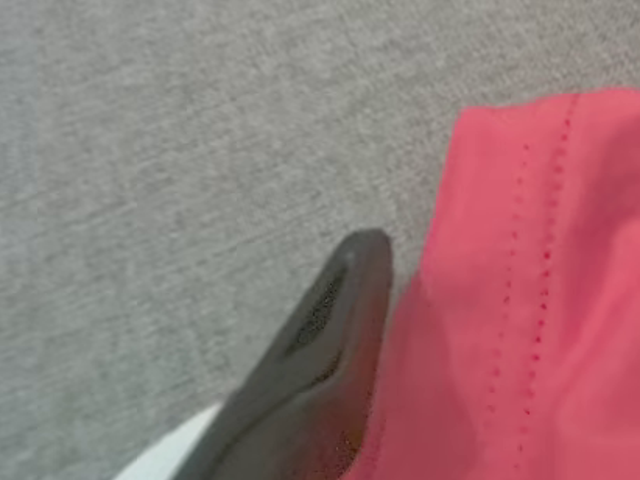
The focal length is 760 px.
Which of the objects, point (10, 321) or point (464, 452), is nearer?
point (464, 452)

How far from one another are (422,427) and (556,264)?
0.03 m

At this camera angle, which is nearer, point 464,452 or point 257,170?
point 464,452

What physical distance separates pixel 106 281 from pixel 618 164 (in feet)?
0.27

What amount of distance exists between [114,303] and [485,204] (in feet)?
0.20

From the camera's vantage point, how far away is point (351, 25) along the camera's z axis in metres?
0.14

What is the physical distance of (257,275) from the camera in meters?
0.13

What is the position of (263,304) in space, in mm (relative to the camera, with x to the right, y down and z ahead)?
(-8, 10, 127)

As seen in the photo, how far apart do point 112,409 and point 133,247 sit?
26 mm

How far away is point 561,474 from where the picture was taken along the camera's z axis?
0.292 ft

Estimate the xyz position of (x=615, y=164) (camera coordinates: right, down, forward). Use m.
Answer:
(0.042, -0.011, 0.103)

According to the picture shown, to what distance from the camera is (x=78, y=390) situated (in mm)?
130

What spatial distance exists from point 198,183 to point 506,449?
0.07m

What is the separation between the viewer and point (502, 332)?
0.337ft

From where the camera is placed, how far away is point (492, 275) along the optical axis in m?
0.10

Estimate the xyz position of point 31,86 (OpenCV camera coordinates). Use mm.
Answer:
(-50, -28, 153)

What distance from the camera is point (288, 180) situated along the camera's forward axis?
0.439ft

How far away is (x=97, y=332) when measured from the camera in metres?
0.13

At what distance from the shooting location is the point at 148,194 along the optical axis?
0.14 m
